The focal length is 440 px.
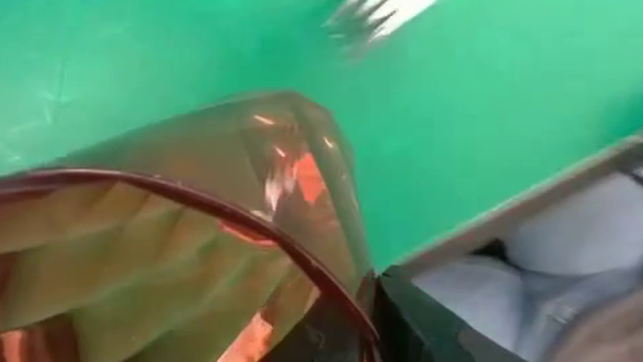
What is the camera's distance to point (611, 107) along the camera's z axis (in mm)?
287

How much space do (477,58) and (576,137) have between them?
0.325ft

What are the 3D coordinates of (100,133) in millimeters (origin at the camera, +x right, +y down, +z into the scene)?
(-120, -26, 240)

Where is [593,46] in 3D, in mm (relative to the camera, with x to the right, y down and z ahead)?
(164, -81, 264)

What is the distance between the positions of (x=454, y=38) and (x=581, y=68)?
0.294 ft

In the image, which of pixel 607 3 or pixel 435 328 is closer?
pixel 435 328

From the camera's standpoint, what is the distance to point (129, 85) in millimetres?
231

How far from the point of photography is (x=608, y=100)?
0.931 ft

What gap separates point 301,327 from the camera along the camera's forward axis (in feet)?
0.231

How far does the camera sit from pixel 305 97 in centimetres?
25.0

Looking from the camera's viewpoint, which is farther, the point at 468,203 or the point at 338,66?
the point at 468,203

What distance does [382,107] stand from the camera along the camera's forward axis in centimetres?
26.0

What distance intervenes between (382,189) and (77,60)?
0.187m

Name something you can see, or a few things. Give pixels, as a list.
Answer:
- cup (151, 287)

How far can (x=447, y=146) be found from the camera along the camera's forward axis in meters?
0.281

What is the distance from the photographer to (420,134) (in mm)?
274

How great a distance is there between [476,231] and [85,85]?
26.4 cm

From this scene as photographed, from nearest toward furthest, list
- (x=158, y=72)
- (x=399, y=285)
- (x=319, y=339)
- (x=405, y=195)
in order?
(x=319, y=339)
(x=399, y=285)
(x=158, y=72)
(x=405, y=195)
